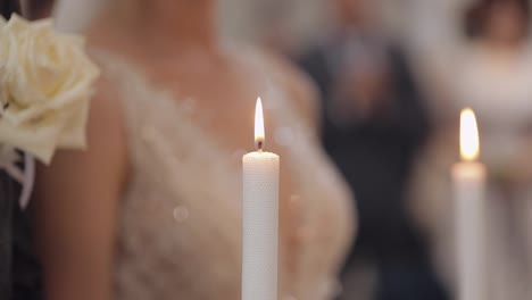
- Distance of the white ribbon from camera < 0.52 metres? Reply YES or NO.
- NO
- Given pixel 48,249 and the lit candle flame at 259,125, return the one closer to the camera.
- The lit candle flame at 259,125
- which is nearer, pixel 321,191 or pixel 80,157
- Pixel 80,157
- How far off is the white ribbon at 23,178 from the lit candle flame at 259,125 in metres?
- 0.24 metres
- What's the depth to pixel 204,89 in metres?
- 1.63 metres
